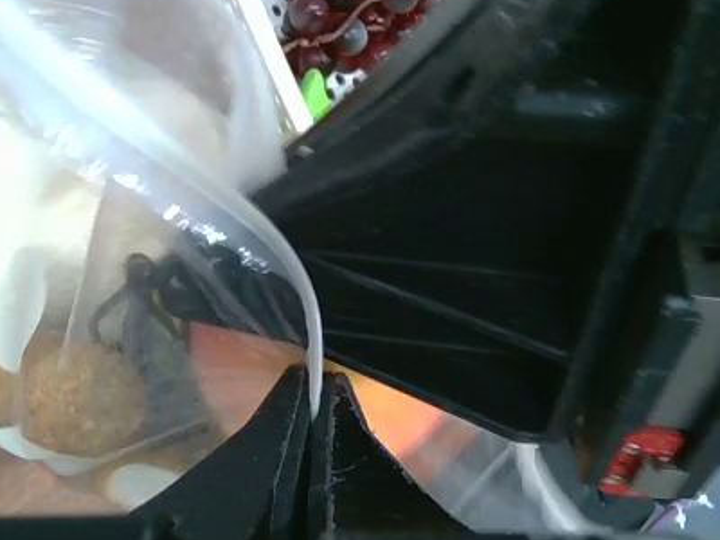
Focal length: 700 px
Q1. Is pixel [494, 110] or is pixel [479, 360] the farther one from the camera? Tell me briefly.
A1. pixel [479, 360]

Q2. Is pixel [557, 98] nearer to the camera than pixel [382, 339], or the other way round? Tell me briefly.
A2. Pixel [557, 98] is nearer.

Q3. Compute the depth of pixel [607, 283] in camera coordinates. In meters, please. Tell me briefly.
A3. Depth: 0.092m.

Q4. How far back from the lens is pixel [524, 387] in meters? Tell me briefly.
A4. Looks like 0.124m.

